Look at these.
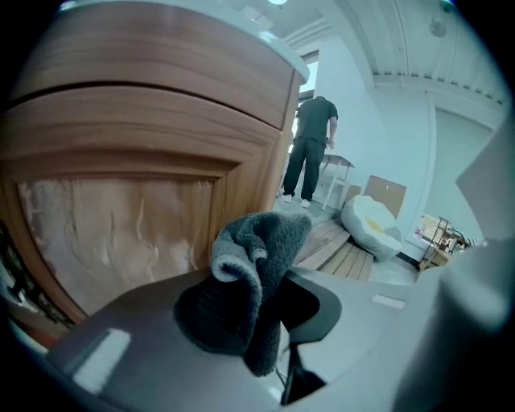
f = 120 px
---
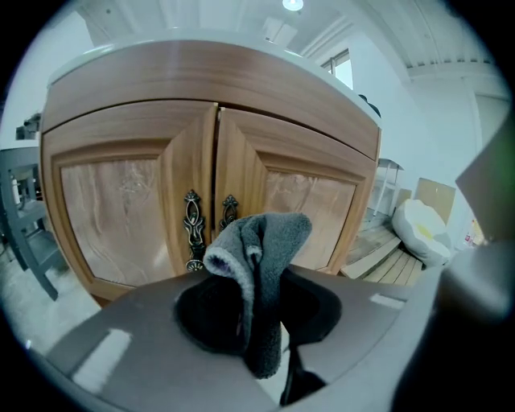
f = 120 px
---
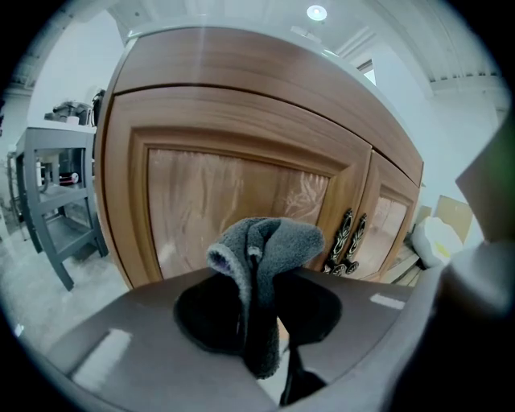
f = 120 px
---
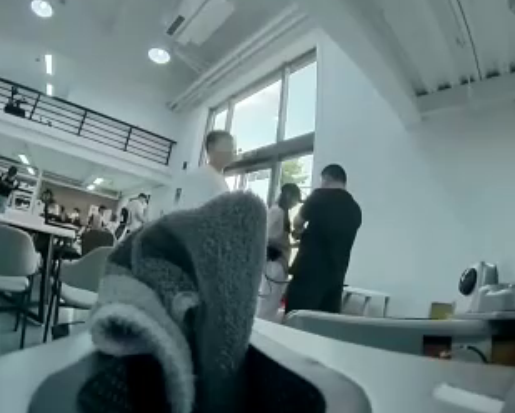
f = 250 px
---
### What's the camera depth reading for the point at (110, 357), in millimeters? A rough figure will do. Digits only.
63

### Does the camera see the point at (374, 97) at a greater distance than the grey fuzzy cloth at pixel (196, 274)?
yes

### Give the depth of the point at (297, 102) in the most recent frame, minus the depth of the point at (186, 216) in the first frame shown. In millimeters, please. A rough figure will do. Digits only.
4253

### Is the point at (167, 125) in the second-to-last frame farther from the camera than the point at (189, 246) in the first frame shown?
no

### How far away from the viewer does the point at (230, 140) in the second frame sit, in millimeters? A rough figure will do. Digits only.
99

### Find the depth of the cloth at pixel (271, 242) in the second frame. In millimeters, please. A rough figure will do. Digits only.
82

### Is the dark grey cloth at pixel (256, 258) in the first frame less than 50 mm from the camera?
no

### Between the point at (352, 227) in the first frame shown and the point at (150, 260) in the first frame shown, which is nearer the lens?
point at (150, 260) in the first frame shown

